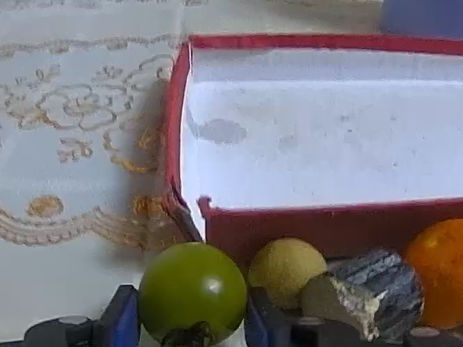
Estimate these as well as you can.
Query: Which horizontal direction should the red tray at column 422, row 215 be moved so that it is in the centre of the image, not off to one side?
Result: left
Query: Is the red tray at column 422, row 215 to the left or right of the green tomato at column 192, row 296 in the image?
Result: right
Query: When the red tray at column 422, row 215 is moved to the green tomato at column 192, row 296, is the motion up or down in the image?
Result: down
